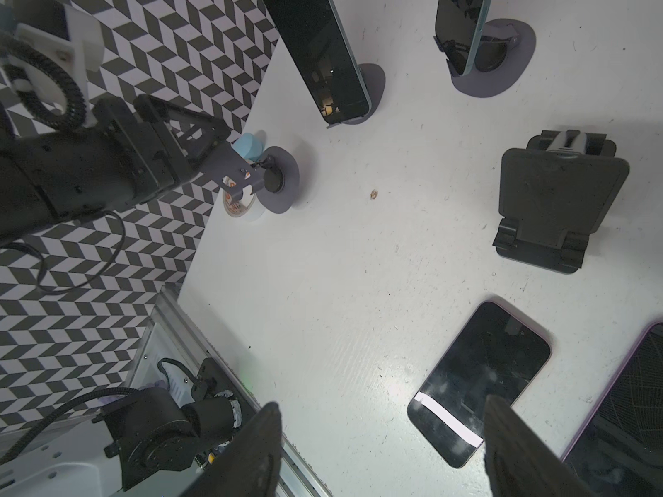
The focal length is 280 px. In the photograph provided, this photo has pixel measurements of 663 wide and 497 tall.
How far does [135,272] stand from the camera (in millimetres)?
595

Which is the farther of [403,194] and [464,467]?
[403,194]

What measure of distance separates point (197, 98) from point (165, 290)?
1.172ft

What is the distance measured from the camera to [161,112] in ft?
0.902

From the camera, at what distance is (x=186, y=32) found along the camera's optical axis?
20.11 inches

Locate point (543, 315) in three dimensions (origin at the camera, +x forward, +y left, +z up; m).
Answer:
(0.223, -0.193, -0.057)

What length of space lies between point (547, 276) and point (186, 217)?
0.629 meters

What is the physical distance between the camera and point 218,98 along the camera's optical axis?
578 mm

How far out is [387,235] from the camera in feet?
1.097

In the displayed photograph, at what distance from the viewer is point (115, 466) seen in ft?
1.011

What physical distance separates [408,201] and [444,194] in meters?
0.042

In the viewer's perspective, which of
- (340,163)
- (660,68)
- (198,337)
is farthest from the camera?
(198,337)

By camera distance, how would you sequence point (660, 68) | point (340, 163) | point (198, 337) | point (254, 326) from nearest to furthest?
point (660, 68) → point (340, 163) → point (254, 326) → point (198, 337)

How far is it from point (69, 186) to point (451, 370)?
13.63 inches

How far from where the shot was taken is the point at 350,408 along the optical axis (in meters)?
0.324

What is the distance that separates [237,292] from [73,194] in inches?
10.75

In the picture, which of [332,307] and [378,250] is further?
[332,307]

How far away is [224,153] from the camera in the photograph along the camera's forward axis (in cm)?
34.2

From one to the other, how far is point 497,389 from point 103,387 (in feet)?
2.465

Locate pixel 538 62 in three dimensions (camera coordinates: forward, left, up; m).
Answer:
(0.262, -0.212, 0.180)

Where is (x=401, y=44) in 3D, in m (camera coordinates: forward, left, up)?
(0.371, -0.097, 0.255)

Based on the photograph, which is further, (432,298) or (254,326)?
(254,326)

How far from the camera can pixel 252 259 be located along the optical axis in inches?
18.90
